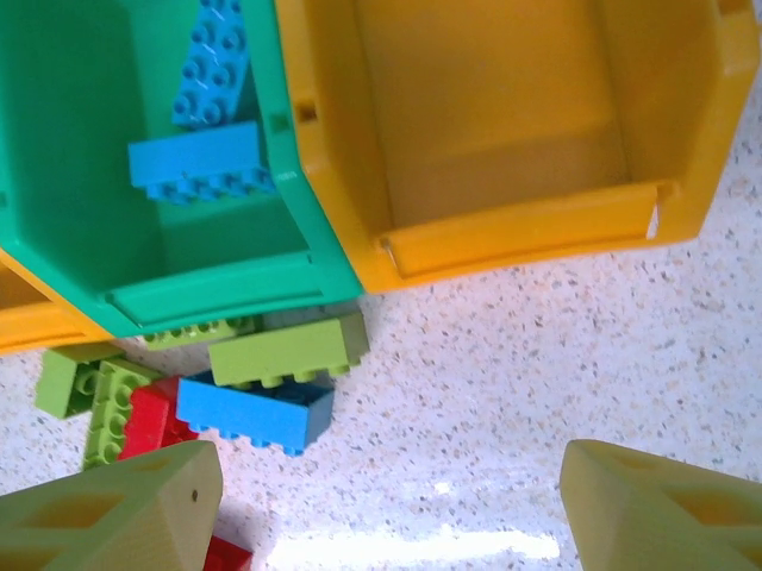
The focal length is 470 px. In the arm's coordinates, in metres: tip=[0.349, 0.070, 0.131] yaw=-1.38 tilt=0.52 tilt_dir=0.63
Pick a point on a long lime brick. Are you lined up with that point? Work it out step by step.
Long lime brick: at (288, 347)
Going straight down, the gripper lands at: (451, 367)
Offset right in the picture ≈ -0.065 m
Offset up in the picture ≈ 0.012 m
Picture right, in the arm's axes = (cos(yaw), sin(yaw)) = (cos(-1.38), sin(-1.38)) = (0.190, -0.982)
Picture up, in the arm's axes = (-sin(yaw), cos(yaw)) = (0.982, 0.190)
Move = offset right × picture right + offset up × picture up = -0.065 × (0.190, -0.982) + 0.012 × (0.982, 0.190) = (-0.001, 0.066) m
Goal = tip + move = (0.349, 0.070) + (-0.001, 0.066) = (0.348, 0.136) m
Length of the move = √((-0.001)² + 0.066²) = 0.066 m
Lined up (within 0.02 m)? 0.066 ≥ 0.02, so no
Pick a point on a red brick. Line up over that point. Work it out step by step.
Red brick: at (149, 415)
Going straight down, the gripper lands at: (451, 367)
Offset right in the picture ≈ -0.136 m
Offset up in the picture ≈ -0.022 m
Picture right, in the arm's axes = (cos(yaw), sin(yaw)) = (cos(-1.38), sin(-1.38)) = (0.190, -0.982)
Picture up, in the arm's axes = (-sin(yaw), cos(yaw)) = (0.982, 0.190)
Move = offset right × picture right + offset up × picture up = -0.136 × (0.190, -0.982) + (-0.022) × (0.982, 0.190) = (-0.047, 0.129) m
Goal = tip + move = (0.349, 0.070) + (-0.047, 0.129) = (0.302, 0.199) m
Length of the move = √((-0.047)² + 0.129²) = 0.137 m
Lined up to begin with (within 0.02 m)? 0.137 ≥ 0.02, so no
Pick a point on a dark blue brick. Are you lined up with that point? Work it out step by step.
Dark blue brick: at (255, 411)
Going straight down, the gripper lands at: (451, 367)
Offset right in the picture ≈ -0.081 m
Offset up in the picture ≈ -0.016 m
Picture right, in the arm's axes = (cos(yaw), sin(yaw)) = (cos(-1.38), sin(-1.38)) = (0.190, -0.982)
Picture up, in the arm's axes = (-sin(yaw), cos(yaw)) = (0.982, 0.190)
Move = offset right × picture right + offset up × picture up = -0.081 × (0.190, -0.982) + (-0.016) × (0.982, 0.190) = (-0.031, 0.077) m
Goal = tip + move = (0.349, 0.070) + (-0.031, 0.077) = (0.318, 0.147) m
Length of the move = √((-0.031)² + 0.077²) = 0.083 m
Lined up (within 0.02 m)? 0.083 ≥ 0.02, so no
